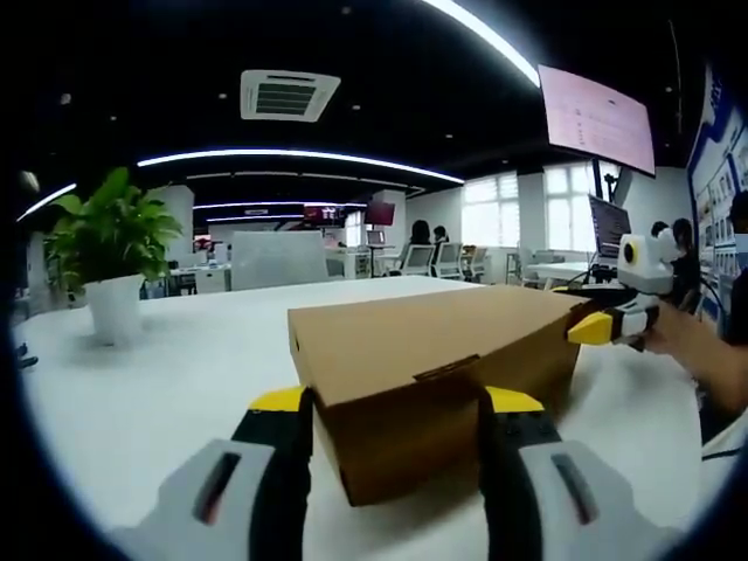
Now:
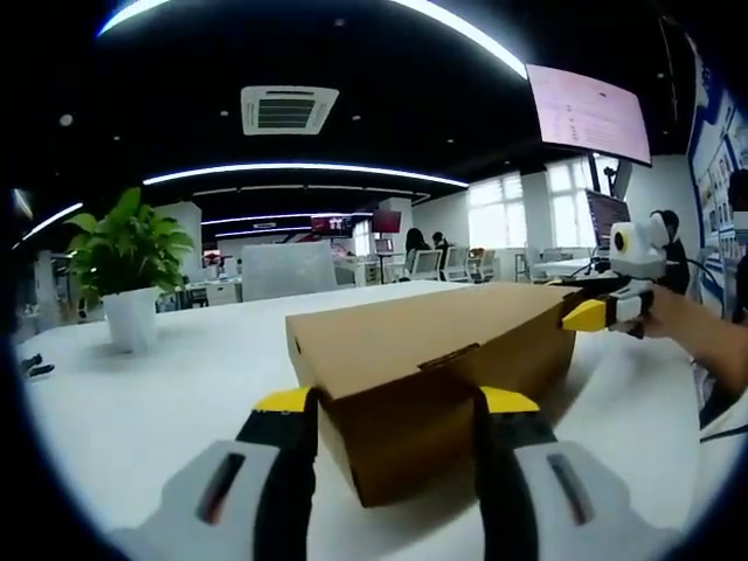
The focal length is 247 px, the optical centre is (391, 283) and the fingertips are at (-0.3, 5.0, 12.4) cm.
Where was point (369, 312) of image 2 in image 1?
[369, 310]
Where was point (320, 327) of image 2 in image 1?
[317, 324]
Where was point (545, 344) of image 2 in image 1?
[549, 354]
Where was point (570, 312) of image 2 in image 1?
[577, 324]
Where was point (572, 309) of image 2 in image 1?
[578, 321]
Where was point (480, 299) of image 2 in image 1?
[483, 304]
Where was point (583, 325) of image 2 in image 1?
[589, 338]
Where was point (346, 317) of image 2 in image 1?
[345, 314]
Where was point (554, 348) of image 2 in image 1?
[557, 359]
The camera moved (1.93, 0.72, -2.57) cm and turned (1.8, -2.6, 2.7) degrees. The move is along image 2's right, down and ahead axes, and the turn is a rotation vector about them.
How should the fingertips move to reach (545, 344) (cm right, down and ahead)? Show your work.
In image 1: (549, 354)
Lens distortion: too large to triangulate
Estimated depth ≈ 16.8 cm
Right of the camera ≈ 12.5 cm
Down from the camera ≈ 4.9 cm
Offset = (right, down, depth) - fingertips = (12.5, 4.9, 16.8) - (-0.3, 5.0, 12.4) = (12.8, -0.1, 4.4) cm
Would closing now pinch that exact spot? no
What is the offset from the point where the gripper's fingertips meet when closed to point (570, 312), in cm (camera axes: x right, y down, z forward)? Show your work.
In image 1: (577, 324)
Lens distortion: too large to triangulate
Estimated depth ≈ 18.9 cm
Right of the camera ≈ 17.2 cm
Down from the camera ≈ 2.7 cm
Offset = (right, down, depth) - fingertips = (17.2, 2.7, 18.9) - (-0.3, 5.0, 12.4) = (17.5, -2.3, 6.5) cm
Would closing now pinch that exact spot? no
